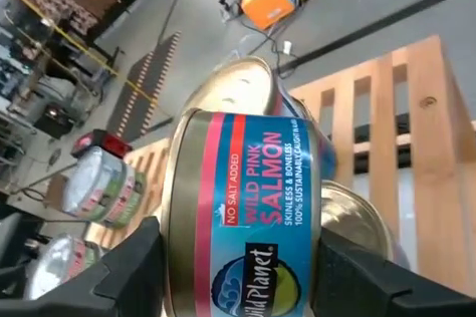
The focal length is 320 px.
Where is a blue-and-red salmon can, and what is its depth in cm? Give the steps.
Pixel: (243, 226)
Endpoints: (169, 217), (321, 227)
Size in the image = sqrt((321 - 169)^2 + (227 - 217)^2) = 152 px
Real size: about 4.2 cm
Depth = focal length * real size / size in the image = 320 * 4.2 / 152 = 8.8 cm
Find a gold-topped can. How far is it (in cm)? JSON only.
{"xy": [340, 218], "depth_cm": 15.5}
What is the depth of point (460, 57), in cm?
118.3
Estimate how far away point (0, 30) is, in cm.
391.6
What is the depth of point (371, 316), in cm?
6.5
